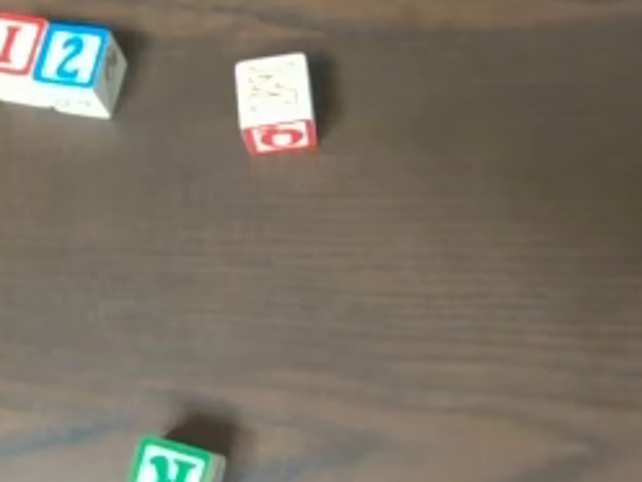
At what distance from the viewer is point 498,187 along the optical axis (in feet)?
1.189

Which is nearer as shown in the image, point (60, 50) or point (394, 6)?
point (60, 50)

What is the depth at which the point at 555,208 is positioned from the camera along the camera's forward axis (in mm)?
358

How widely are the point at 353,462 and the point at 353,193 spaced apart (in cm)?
11.3

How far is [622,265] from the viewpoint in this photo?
0.349 m

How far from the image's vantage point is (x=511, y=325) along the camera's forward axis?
0.345 metres

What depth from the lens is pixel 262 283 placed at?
357 millimetres

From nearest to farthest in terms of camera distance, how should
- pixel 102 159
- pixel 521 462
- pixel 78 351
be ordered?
1. pixel 521 462
2. pixel 78 351
3. pixel 102 159

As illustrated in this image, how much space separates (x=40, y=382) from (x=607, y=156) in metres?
0.256

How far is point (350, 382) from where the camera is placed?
342 millimetres

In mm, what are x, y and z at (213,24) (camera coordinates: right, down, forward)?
(-51, -101, 396)

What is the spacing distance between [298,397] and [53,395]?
0.106 m

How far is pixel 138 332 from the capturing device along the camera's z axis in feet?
1.160

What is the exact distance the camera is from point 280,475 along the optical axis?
332mm

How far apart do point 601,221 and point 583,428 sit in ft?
0.274

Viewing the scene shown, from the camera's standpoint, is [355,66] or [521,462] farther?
[355,66]

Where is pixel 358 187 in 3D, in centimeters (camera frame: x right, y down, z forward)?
(1.5, -2.2, 36.7)

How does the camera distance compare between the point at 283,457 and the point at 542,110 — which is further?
the point at 542,110

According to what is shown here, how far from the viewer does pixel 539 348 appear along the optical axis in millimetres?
341

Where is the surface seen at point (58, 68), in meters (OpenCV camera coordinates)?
(-0.115, -0.075, 0.359)

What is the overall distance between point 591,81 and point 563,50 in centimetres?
1.8

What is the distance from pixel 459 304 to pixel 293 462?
0.092 meters

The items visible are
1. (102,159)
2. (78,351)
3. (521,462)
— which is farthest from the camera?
(102,159)
